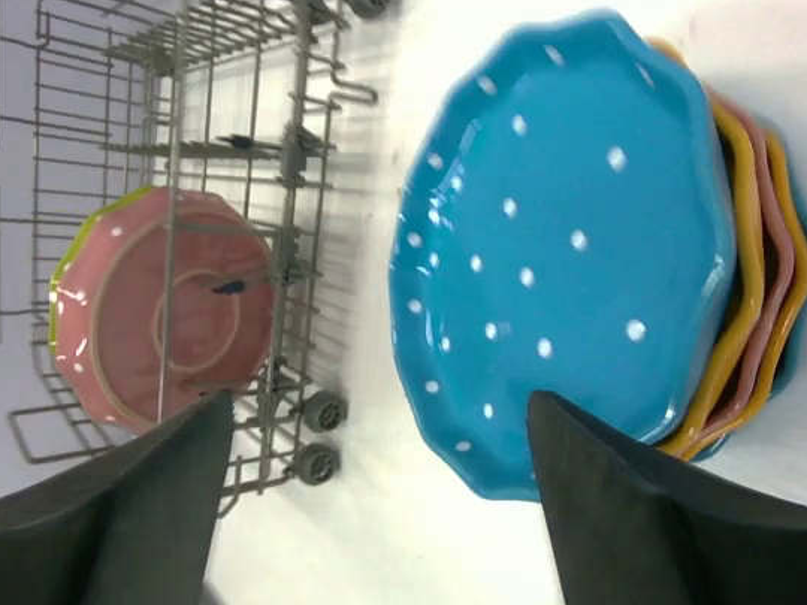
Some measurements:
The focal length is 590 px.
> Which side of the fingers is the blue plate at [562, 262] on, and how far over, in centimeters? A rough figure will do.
My estimate is 7 cm right.
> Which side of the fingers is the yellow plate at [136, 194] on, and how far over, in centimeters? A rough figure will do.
My estimate is 17 cm left.
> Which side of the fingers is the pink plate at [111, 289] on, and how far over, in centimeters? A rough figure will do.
My estimate is 17 cm left.
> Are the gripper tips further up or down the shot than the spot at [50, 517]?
In the shot, the gripper tips appear further up.
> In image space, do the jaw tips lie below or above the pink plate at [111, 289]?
In the image, the jaw tips are below the pink plate at [111, 289].
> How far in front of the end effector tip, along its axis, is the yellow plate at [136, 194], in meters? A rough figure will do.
Estimated 0.26 m.
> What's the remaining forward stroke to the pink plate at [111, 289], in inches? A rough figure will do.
Still 7 in.
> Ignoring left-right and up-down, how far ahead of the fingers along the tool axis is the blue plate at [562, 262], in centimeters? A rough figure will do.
It's 9 cm.
